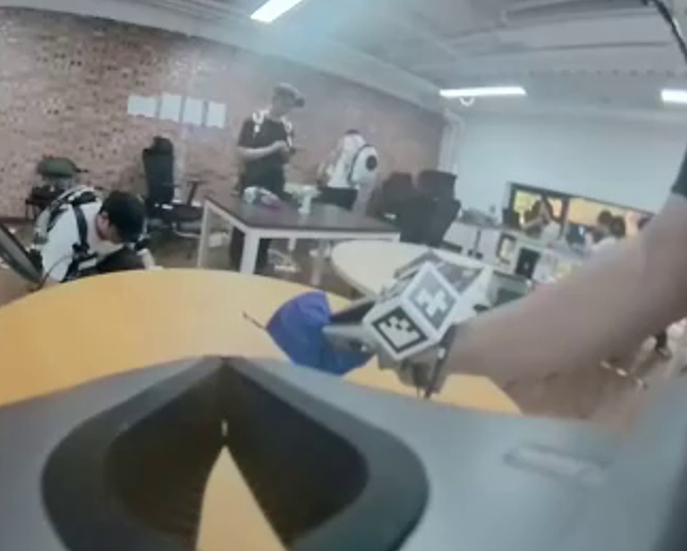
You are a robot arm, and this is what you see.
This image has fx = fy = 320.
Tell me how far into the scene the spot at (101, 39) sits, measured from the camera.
1.876 m.
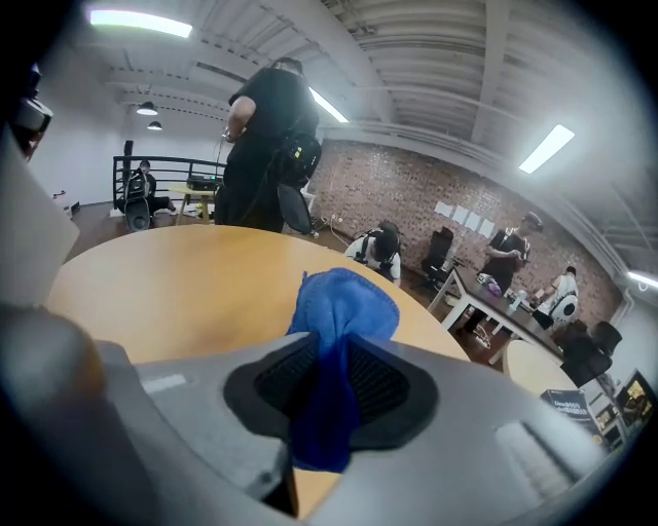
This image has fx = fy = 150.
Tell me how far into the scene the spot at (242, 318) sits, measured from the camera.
0.226 m.
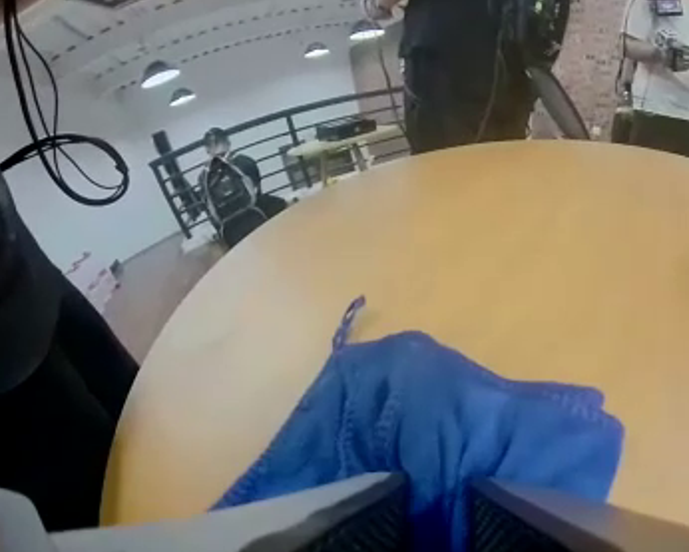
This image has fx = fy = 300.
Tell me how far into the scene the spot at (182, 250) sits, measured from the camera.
2.994 m.
